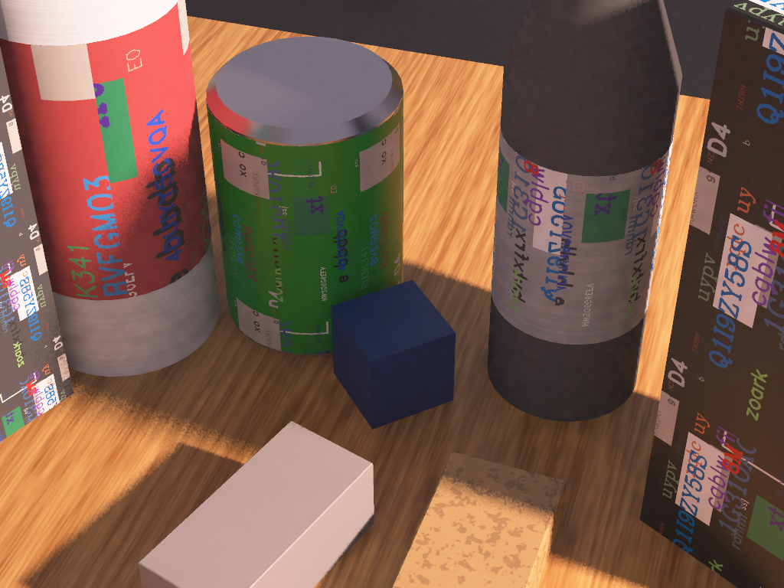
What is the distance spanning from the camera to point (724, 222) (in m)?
0.394

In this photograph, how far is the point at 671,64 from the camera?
0.447 metres

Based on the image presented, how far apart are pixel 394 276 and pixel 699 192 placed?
181 mm

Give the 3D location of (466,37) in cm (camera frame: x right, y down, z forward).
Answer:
(11.2, -38.4, 204.5)

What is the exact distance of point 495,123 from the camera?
690mm

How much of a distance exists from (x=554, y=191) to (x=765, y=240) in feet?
0.306

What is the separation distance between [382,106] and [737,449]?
0.577 ft

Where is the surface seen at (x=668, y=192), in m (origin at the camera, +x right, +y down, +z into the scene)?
(0.130, -0.048, 0.644)

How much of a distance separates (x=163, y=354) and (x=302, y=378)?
0.057 metres

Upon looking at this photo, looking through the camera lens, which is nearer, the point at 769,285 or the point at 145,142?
the point at 769,285

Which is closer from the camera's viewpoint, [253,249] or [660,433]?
[660,433]

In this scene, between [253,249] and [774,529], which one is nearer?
[774,529]

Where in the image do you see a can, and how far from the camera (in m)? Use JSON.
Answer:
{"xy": [306, 184], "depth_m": 0.497}

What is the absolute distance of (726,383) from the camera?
0.424 metres

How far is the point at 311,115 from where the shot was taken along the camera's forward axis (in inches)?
19.41

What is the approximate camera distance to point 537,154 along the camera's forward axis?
1.500 ft

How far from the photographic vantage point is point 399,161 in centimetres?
52.2

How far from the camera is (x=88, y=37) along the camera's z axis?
0.452 meters
